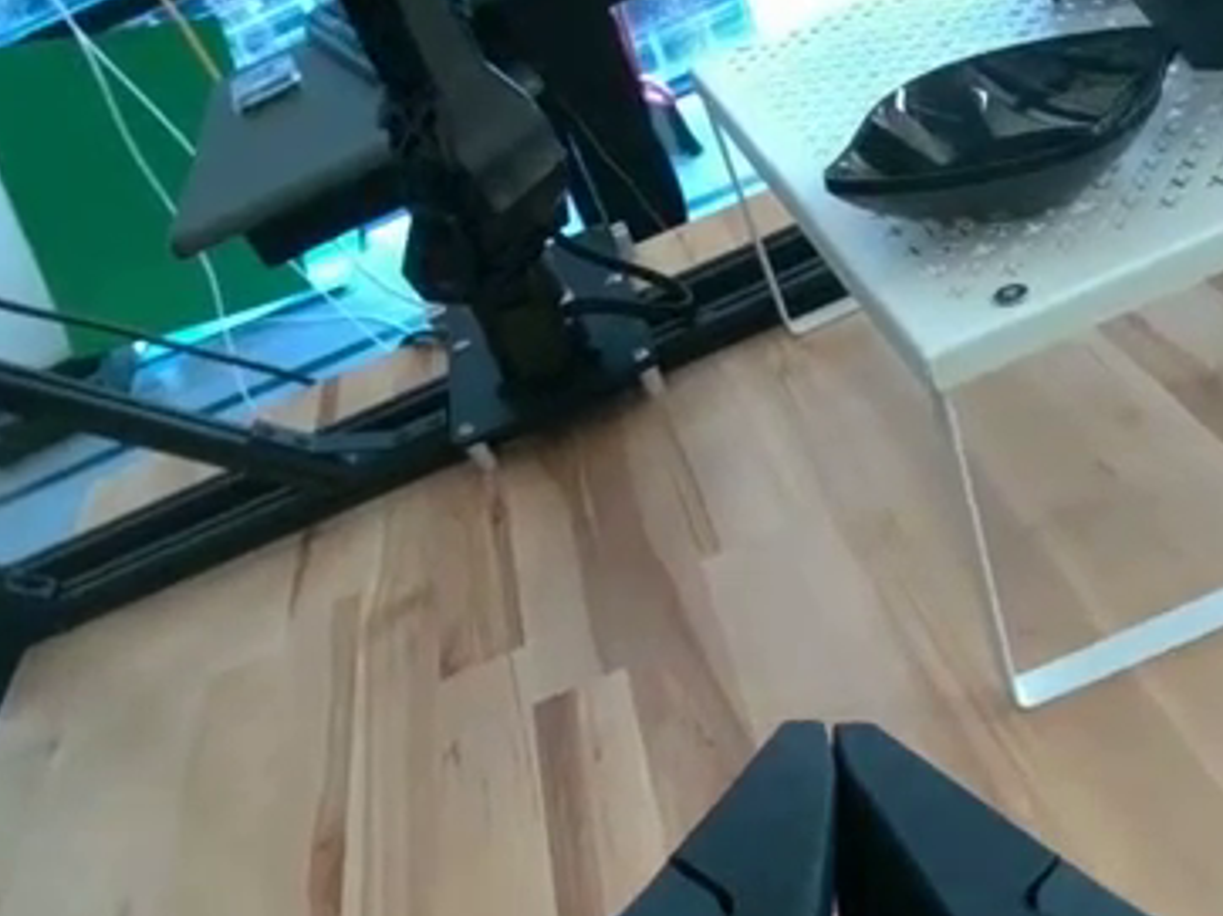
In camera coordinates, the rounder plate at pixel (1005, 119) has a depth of 0.31 meters.
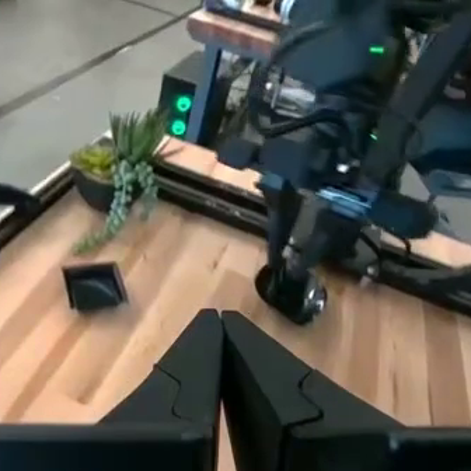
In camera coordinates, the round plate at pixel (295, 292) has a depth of 0.51 meters.
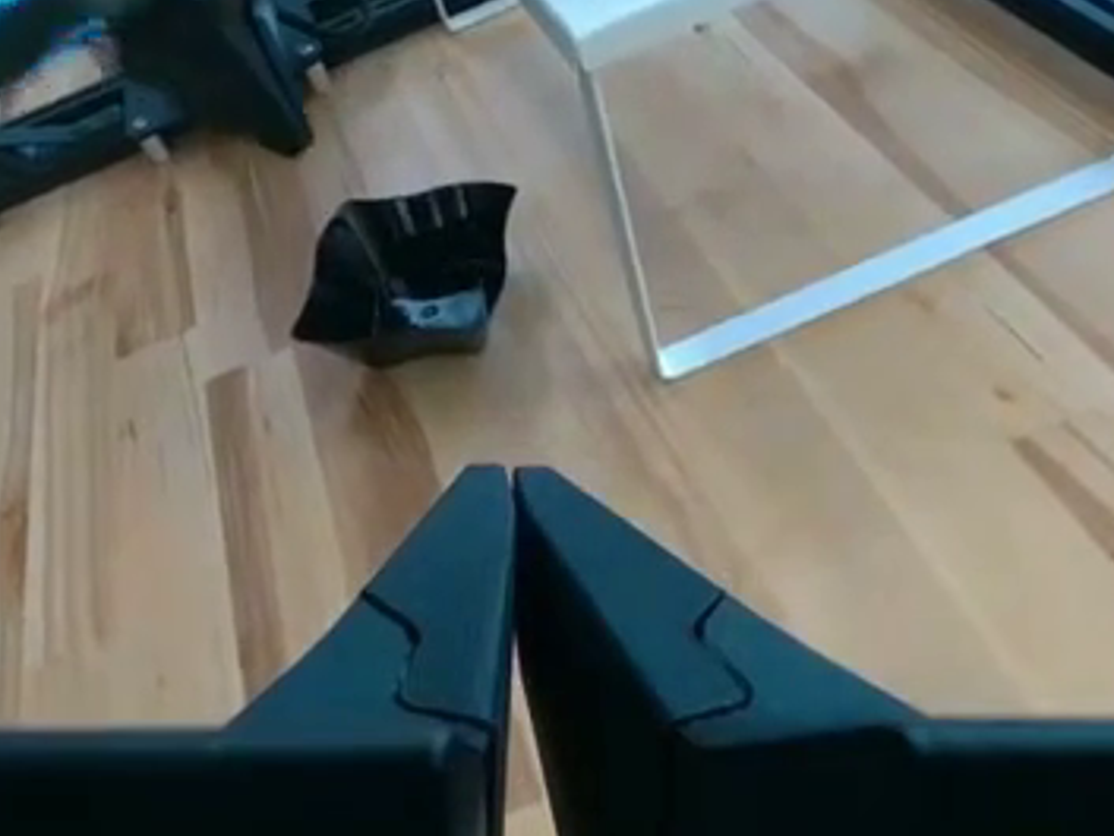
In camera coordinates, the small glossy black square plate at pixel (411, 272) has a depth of 0.44 meters.
